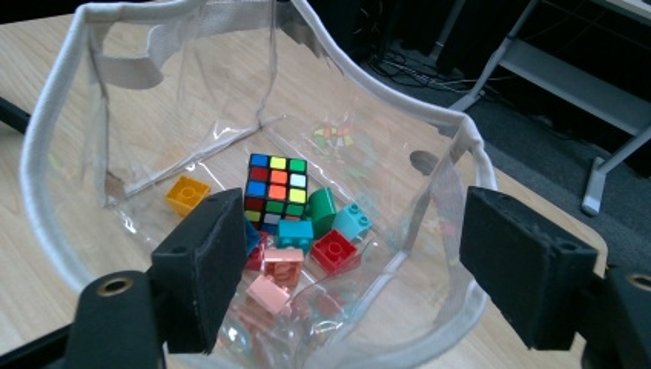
the red brick at (333,251) measured width: 3.6 centimeters
sensor-to-red brick at (333,251) distance: 32.4 centimeters
point-to-point distance the red brick at (333,251)–the teal brick at (352,222): 3.4 centimeters
Euclidean the green brick at (321,209)–the yellow brick at (186,192): 13.2 centimeters
